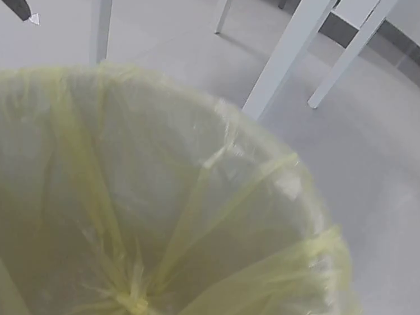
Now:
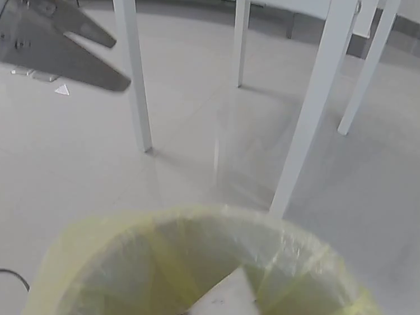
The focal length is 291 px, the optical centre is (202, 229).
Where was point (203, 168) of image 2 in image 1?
hidden
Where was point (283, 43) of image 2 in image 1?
[273, 11]
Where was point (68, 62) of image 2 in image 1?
moved
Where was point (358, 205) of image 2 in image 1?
[313, 178]
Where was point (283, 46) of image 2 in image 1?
[273, 14]
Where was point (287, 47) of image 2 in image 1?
[276, 15]
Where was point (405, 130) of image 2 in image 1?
[374, 124]
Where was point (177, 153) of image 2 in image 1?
hidden
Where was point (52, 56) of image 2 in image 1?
moved
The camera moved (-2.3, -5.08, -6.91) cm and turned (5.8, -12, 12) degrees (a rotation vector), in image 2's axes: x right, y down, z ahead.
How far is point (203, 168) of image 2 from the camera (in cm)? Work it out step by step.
Match in image 1: hidden, so can't triangulate
Depth ≈ 61.7 cm
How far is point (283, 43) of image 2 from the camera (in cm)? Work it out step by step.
Match in image 1: (273, 11)
Lens distortion: too large to triangulate
Depth ≈ 103.6 cm
